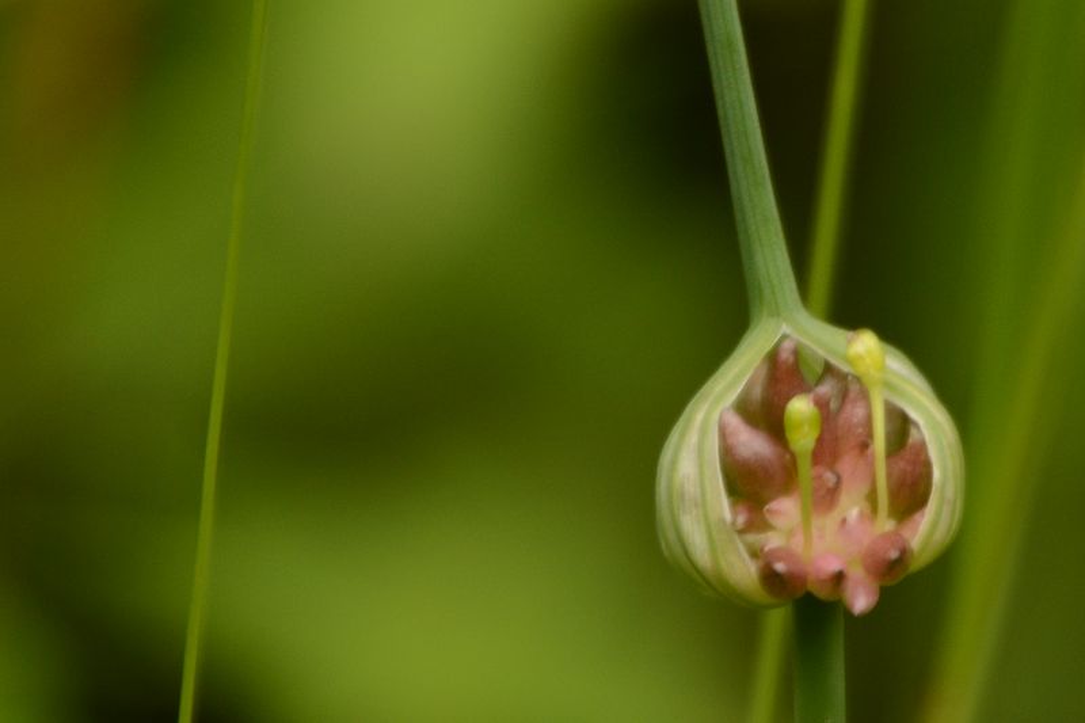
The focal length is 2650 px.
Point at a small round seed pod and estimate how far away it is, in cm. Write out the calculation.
Position in the image: (830, 464)
Endpoints: (659, 524), (950, 421)
Size in pixels = √((950 − 659)² + (524 − 421)²) = 309 px
Real size ≈ 1.5 cm
Depth = focal length × real size ÷ size in pixels = 2650 × 1.5 ÷ 309 = 12.9 cm
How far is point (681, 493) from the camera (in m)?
0.129
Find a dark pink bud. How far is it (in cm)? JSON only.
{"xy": [783, 385], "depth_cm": 13.0}
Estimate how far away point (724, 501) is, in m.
0.129
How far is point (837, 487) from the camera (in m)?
0.130
